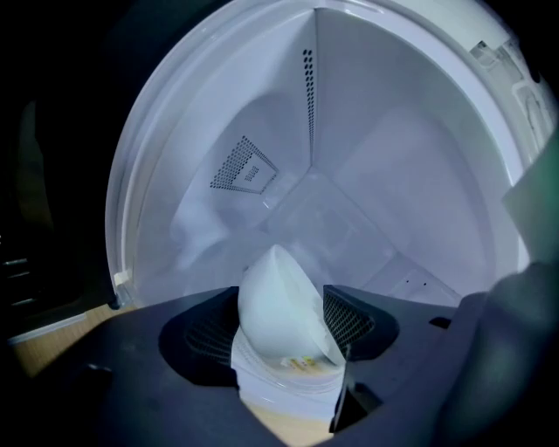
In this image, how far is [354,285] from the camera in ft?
0.886

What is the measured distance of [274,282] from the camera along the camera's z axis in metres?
0.074

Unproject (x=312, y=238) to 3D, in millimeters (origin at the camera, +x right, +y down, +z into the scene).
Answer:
(67, 36, 283)

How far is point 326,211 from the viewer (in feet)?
0.884

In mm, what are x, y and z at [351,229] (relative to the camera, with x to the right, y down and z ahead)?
(149, 14, 261)

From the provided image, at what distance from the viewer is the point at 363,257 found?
260 millimetres

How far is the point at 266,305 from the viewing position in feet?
0.229

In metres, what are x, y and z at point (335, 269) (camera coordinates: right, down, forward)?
(0.123, 0.106, 0.278)

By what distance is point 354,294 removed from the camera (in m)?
0.060

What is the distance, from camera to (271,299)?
0.230 ft

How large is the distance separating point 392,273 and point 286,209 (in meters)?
0.266

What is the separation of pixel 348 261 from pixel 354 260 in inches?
0.55

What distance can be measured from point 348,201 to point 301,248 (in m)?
0.142

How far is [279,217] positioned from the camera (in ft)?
0.940

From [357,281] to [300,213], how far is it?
209 mm

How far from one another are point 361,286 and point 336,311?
267mm

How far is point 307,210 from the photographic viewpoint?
0.278 m
